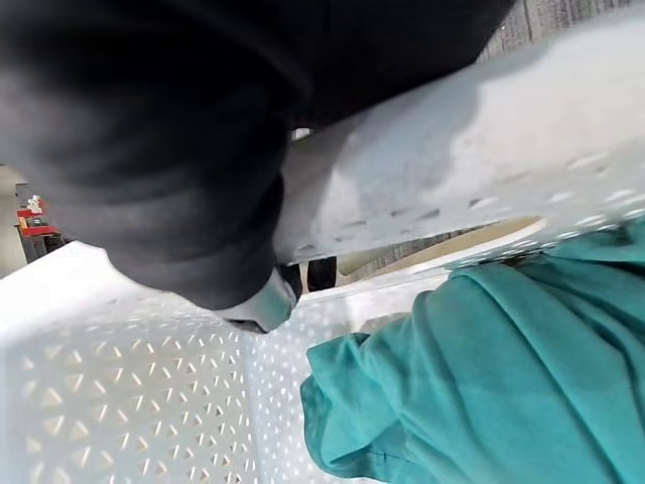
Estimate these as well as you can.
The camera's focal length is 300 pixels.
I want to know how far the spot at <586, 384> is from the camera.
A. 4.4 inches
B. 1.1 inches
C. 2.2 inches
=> A
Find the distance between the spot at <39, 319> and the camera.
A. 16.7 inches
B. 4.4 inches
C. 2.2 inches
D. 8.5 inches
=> B
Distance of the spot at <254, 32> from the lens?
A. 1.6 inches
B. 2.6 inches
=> A
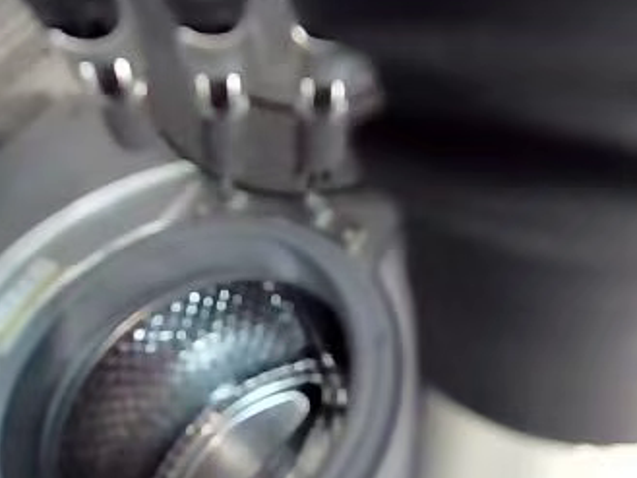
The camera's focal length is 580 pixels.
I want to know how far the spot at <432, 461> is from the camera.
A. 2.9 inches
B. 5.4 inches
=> A
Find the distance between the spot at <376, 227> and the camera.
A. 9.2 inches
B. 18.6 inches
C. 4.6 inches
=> B
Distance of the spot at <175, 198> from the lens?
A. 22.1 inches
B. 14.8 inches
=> A
